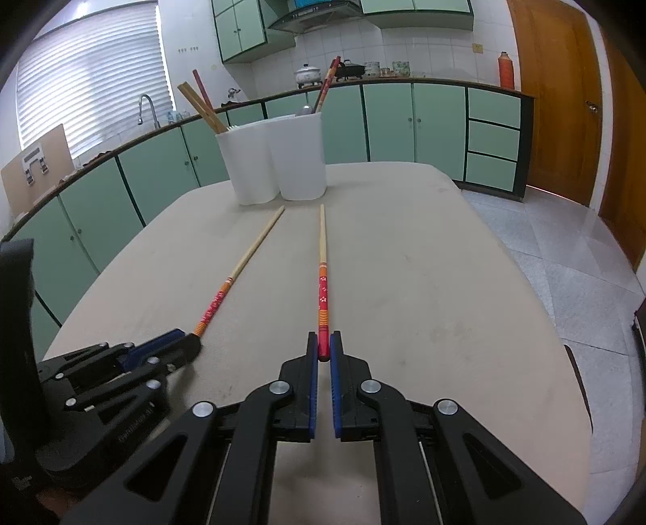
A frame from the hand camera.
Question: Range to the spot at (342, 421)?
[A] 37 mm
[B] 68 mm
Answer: [B] 68 mm

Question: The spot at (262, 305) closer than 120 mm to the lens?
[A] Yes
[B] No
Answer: [B] No

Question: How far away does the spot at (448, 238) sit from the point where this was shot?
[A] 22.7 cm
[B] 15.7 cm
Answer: [A] 22.7 cm

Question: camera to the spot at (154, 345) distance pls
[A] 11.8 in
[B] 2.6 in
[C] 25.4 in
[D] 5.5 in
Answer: [D] 5.5 in

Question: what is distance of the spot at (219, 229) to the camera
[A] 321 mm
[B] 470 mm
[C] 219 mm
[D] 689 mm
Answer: [A] 321 mm

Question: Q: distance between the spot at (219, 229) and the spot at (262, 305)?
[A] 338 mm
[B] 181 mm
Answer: [B] 181 mm

